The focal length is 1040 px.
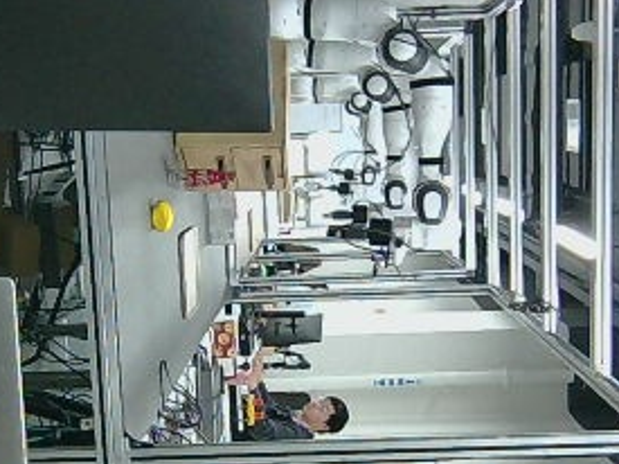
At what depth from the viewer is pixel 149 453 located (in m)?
1.783

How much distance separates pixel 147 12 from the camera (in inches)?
29.80

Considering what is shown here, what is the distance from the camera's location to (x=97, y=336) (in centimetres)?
179.2

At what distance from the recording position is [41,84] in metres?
0.812

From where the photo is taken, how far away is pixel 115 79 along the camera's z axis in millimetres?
804

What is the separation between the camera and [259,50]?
769mm
